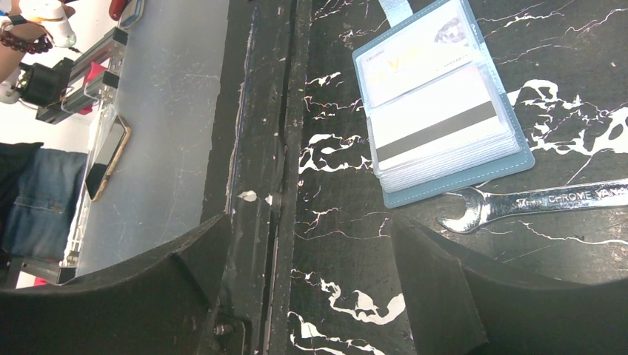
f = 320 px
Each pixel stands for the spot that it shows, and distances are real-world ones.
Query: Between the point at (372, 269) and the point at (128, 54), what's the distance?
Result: 72.7 centimeters
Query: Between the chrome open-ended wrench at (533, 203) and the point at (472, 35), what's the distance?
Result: 13.0 centimeters
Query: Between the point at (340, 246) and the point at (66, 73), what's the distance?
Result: 97.7 centimeters
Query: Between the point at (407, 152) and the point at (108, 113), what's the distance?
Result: 70.4 centimeters
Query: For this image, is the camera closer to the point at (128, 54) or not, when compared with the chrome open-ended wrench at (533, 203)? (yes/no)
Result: no
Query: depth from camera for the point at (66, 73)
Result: 86.5 centimeters
